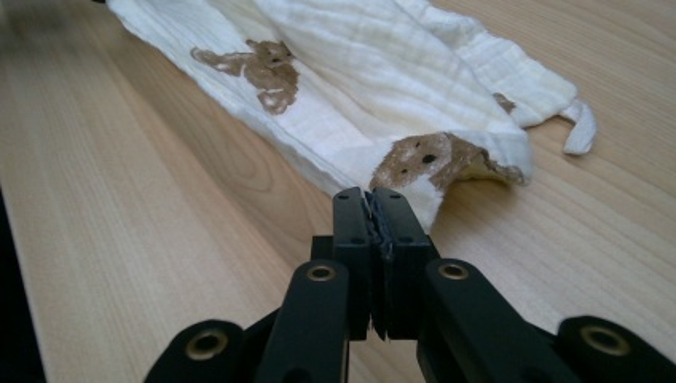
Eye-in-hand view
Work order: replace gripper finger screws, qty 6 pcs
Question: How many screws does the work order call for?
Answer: The work order calls for 6 pcs.

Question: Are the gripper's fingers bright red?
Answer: No, they're black.

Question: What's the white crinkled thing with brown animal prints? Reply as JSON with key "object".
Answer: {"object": "cloth"}

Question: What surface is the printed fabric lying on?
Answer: The fabric is lying on a light wood-grain table.

Question: From the spot at pixel (464, 280), how far is the cloth seen at (383, 64)?
Answer: Around 13.9 cm.

